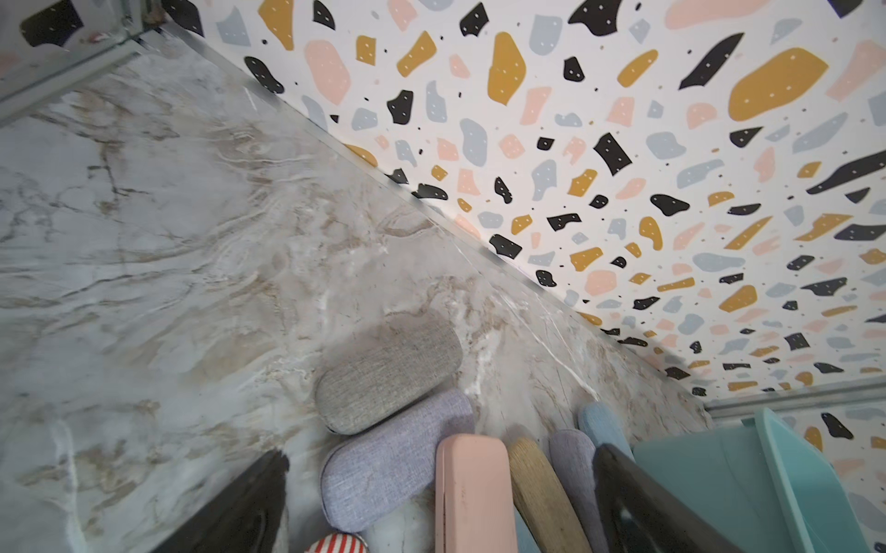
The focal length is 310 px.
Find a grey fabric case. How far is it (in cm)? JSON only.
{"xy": [380, 467], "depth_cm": 24.8}
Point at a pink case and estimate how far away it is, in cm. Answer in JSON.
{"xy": [475, 500], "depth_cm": 25.5}
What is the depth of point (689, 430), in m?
0.610
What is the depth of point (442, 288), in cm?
40.4
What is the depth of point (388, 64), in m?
0.343
